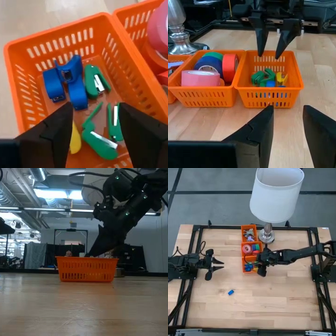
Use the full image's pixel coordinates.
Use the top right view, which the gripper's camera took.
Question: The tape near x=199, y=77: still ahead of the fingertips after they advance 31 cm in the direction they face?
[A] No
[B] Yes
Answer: A

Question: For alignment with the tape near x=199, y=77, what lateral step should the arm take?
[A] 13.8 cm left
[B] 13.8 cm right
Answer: A

